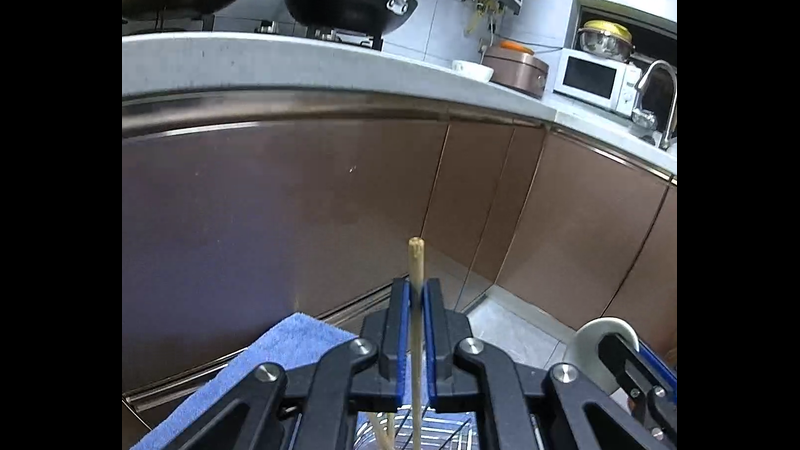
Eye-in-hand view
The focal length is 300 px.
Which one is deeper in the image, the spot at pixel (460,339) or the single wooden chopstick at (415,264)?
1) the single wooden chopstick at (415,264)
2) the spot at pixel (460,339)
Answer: 1
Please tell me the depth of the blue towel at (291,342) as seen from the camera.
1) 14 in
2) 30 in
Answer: 1
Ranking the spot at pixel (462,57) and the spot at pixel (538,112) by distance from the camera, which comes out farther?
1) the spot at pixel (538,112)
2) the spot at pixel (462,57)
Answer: 2
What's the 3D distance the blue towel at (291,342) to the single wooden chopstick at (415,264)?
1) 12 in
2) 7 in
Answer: 1
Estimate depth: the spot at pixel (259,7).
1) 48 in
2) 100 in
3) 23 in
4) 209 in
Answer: 3
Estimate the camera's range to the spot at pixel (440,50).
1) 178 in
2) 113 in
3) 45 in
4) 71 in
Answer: 3
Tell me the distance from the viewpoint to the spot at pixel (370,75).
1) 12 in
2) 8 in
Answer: 1
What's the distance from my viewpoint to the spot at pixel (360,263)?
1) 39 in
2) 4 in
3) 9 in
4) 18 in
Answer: 4
